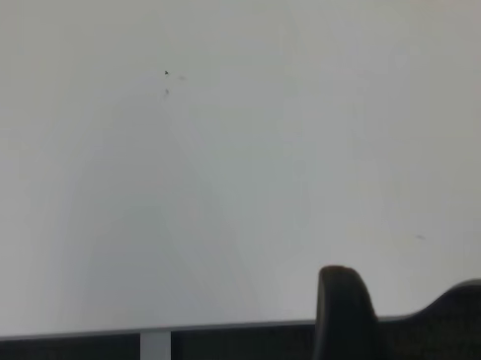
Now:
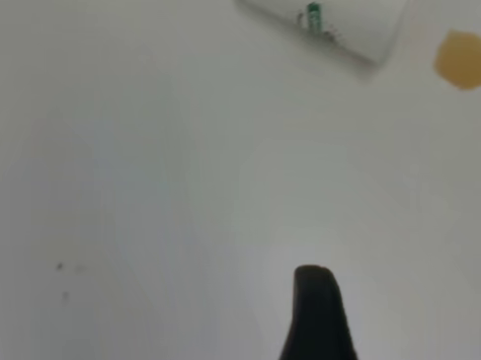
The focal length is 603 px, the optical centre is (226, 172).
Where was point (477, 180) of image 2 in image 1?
out of view
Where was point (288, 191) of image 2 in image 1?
[351, 58]
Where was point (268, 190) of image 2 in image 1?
[334, 55]
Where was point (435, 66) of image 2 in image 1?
out of view
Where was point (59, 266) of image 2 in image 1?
[162, 75]
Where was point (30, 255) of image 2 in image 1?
[142, 64]
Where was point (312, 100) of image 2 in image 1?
[382, 1]
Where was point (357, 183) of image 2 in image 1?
[408, 62]
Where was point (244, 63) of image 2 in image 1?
out of view
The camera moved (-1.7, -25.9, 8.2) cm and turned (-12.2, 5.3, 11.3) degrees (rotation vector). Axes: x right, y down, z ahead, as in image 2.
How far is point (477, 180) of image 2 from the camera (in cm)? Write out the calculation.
In image 1: out of view, so can't triangulate
Depth by eye ≈ 47.0 cm
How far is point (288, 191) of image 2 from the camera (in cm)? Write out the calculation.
In image 1: (351, 58)
Lens distortion: small
Corrected for the turn = (351, 58) rotated by (12.2, -5.3, -11.3) degrees = (261, -98)
Parallax in y = -98 - 191 = -289 px
Pixels from centre = -98 - 172 = -270 px
Depth = (focal length * move down - pixels from centre * move ahead) / parallax = (603 * (-25.9) - (-270) * 8.2) / (-289) = (-15617.7 - (-2214)) / (-289) = -13403.7 / (-289) = 46.4 cm
